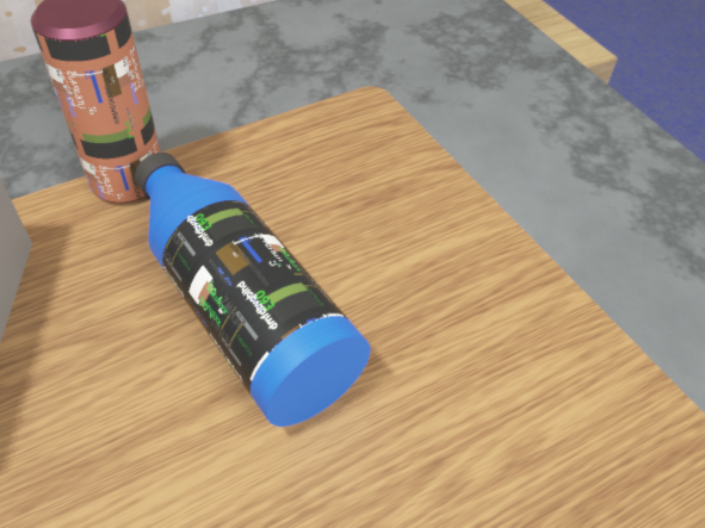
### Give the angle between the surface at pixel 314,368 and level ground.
About 90 degrees.

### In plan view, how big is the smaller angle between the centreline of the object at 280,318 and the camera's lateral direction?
About 54 degrees.

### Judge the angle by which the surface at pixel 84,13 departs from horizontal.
About 0 degrees.

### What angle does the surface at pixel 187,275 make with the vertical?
About 30 degrees.

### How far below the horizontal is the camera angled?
About 51 degrees.

